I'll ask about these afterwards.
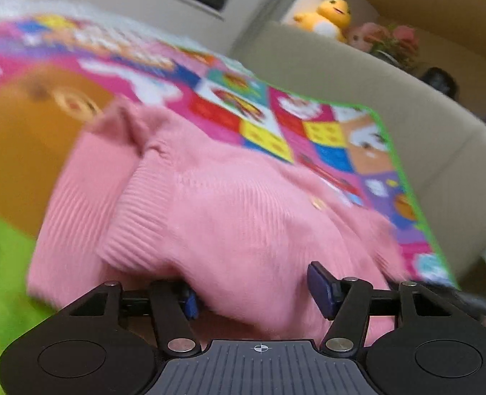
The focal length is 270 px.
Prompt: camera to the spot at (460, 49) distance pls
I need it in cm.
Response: 87.1 cm

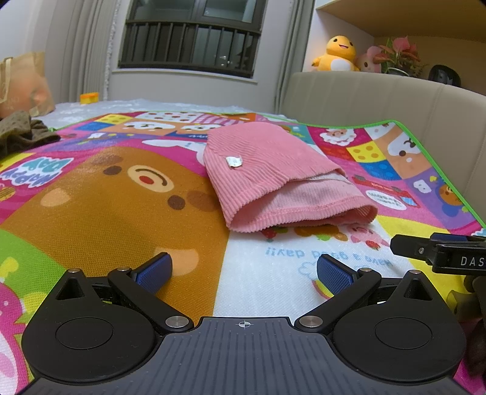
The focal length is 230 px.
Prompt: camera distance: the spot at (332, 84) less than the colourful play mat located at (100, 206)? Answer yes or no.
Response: no

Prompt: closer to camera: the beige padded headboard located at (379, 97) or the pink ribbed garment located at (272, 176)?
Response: the pink ribbed garment

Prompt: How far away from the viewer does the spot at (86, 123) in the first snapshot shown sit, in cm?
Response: 18.6 cm

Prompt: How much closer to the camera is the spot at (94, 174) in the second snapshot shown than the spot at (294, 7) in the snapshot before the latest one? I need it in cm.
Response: 104.9 cm

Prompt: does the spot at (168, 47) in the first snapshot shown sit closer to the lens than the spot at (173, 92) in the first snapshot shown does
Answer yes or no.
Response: no

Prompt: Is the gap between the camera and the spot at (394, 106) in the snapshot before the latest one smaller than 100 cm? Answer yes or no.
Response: yes

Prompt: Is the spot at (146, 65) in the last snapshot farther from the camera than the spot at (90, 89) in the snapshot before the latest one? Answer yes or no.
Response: yes

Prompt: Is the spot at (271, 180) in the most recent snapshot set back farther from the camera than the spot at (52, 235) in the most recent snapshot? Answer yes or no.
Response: yes

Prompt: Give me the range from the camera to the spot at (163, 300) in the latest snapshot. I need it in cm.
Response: 12.5 cm

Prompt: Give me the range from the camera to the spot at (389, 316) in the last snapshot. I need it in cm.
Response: 5.4 cm

